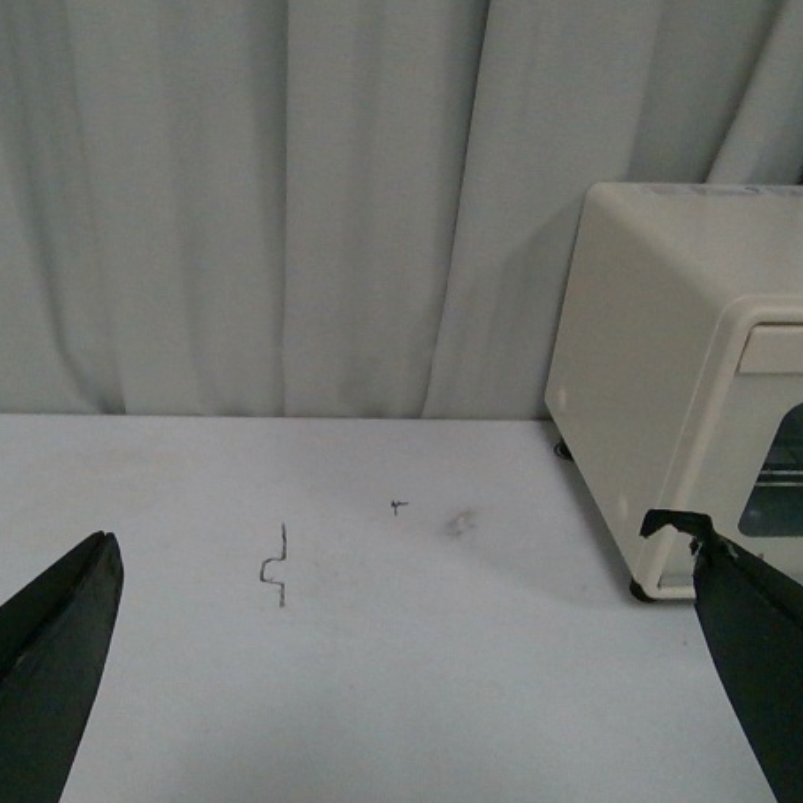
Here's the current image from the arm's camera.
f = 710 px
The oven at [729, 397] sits 12.8 inches from the camera.
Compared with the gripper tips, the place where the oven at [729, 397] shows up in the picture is higher.
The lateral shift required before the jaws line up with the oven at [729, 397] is 6.9 inches right.
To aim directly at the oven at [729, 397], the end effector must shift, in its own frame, down.
